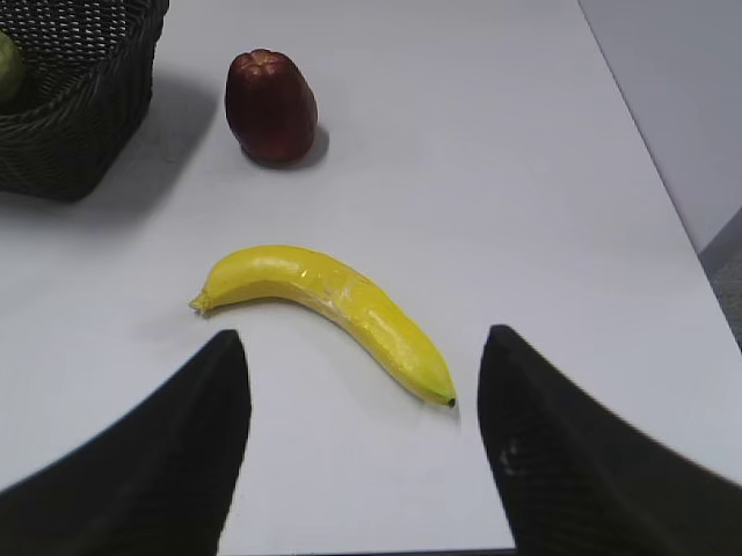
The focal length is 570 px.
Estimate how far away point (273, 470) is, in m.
0.313
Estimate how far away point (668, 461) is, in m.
0.072
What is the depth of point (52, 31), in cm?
50.1
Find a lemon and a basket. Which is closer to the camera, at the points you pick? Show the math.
Lemon: pixel (12, 64), depth ≈ 44.5 cm
Basket: pixel (81, 104), depth ≈ 35.6 cm
Compare the depths: 35.6 < 44.5
Answer: basket
